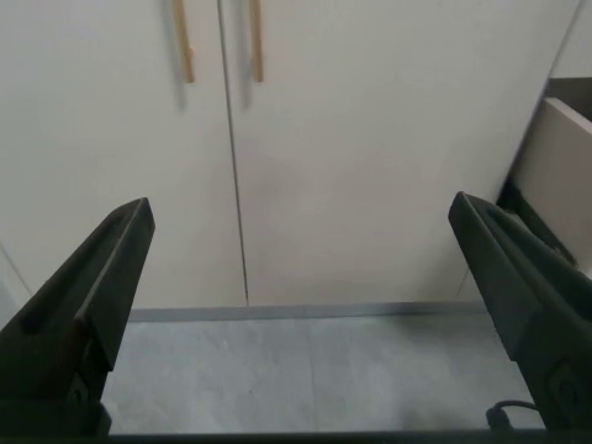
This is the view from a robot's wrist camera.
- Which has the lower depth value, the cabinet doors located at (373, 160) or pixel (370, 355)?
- The closer one is the cabinet doors located at (373, 160).
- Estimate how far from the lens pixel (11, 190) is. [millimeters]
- 552mm or so.
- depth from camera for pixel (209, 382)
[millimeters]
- Close to 753mm.
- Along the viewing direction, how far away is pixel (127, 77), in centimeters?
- 46.5cm.
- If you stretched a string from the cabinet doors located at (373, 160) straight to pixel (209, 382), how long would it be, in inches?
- Around 20.3in.
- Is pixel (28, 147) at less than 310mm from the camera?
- no
